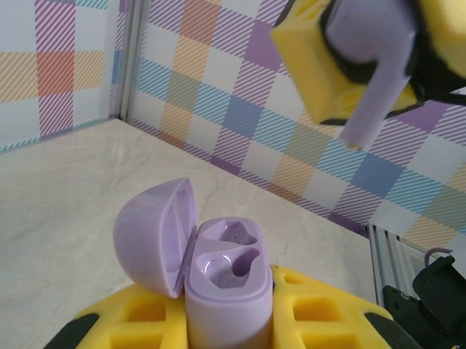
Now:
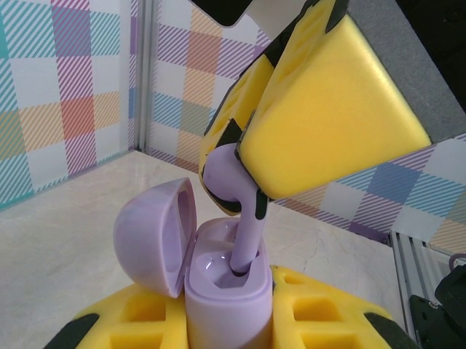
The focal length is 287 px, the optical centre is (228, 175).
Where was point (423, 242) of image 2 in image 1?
[397, 236]
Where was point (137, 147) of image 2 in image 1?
[118, 116]
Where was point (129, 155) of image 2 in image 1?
[109, 123]
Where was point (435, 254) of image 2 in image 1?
[408, 248]
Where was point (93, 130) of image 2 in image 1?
[71, 90]
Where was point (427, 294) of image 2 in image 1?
[399, 286]
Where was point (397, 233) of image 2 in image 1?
[374, 226]
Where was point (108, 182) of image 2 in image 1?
[84, 148]
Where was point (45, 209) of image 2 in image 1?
[12, 169]
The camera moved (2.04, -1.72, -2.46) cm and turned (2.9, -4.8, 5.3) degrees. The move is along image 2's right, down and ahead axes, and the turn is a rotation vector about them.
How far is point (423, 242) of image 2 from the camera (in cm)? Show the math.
Same point in image 1: (397, 236)
Lens distortion: small
Corrected for the turn = (397, 236) rotated by (-2.9, 4.8, -5.3) degrees = (439, 237)
Parallax in x = 439 - 423 = 16 px
Pixels from centre = 439 - 228 = 211 px
Depth = (focal length * move right - pixels from centre * move ahead) / parallax = (287 * 2.04 - 211 * (-2.46)) / 16 = (585.48 - (-519.06)) / 16 = 1104.54 / 16 = 69.0 cm
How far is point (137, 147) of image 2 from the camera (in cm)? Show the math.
Same point in image 1: (118, 116)
Lens distortion: small
Corrected for the turn = (118, 116) rotated by (-2.9, 4.8, -5.3) degrees = (141, 141)
Parallax in y = 141 - 147 = -6 px, too small to triangulate
Depth ~ 88.2 cm
